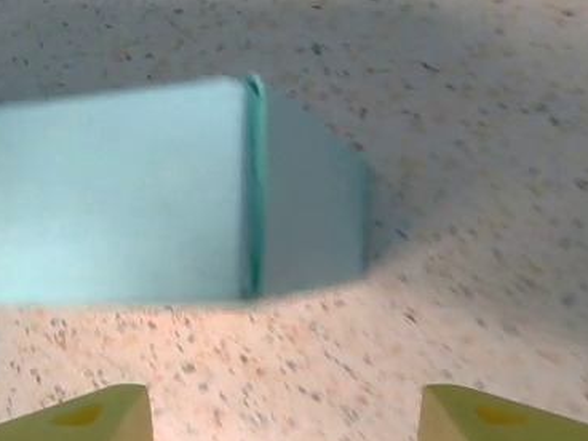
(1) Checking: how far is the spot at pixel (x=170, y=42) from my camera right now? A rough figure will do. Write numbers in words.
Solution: two hundred thirty-six millimetres
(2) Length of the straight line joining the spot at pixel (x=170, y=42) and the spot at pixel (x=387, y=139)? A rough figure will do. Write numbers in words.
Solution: ninety-four millimetres
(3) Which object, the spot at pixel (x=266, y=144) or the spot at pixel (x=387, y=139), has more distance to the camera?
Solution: the spot at pixel (x=387, y=139)
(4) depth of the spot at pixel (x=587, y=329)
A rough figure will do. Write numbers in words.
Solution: one hundred eighty-four millimetres
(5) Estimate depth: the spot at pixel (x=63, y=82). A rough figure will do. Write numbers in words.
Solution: two hundred forty-eight millimetres
